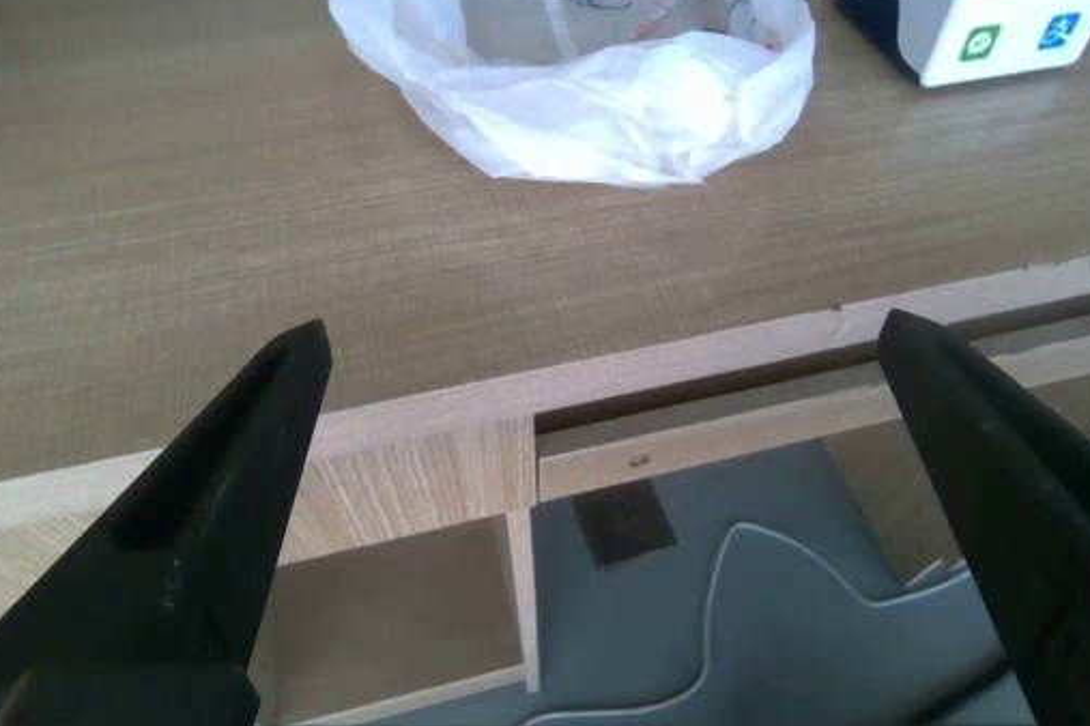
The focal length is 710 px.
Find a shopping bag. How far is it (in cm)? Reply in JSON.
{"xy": [587, 67], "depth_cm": 26.1}
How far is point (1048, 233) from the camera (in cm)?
30.5
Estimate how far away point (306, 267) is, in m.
0.292
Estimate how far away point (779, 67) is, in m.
0.278
